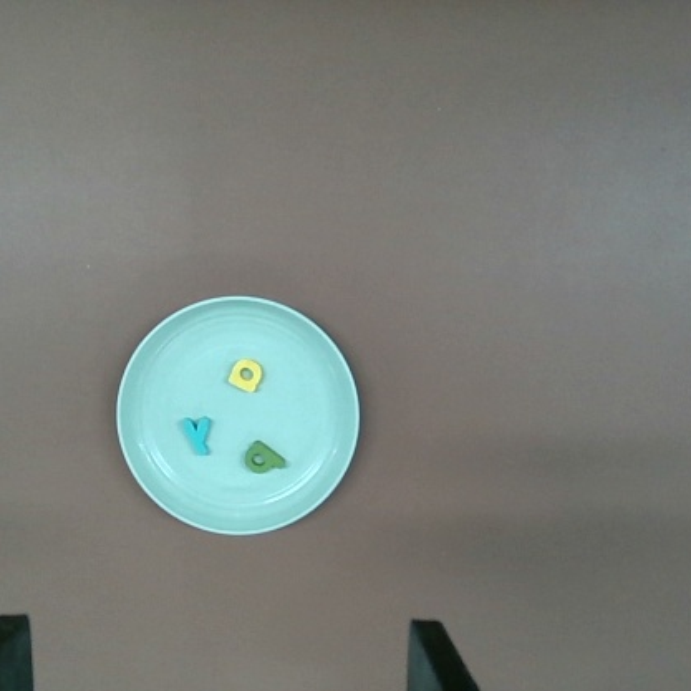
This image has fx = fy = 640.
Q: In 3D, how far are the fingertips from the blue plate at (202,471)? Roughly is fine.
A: ~39 cm
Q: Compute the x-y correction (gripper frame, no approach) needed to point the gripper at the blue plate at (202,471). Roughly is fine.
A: 4 cm to the left, then 5 cm down
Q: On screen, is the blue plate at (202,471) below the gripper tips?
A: no
